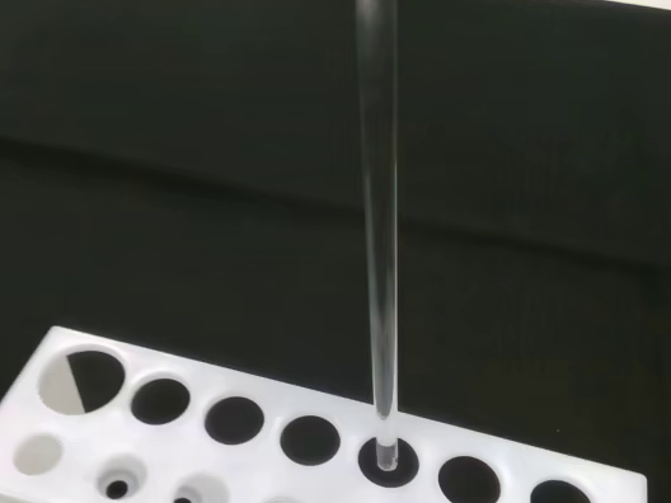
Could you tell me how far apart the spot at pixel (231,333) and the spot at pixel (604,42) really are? 43.0 centimeters
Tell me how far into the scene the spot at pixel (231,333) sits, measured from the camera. 41.8 centimeters
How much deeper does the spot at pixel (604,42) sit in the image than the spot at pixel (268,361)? 25.3 centimeters
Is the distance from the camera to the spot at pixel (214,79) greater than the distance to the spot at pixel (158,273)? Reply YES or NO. YES
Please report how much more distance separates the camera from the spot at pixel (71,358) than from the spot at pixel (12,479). 4.4 centimeters
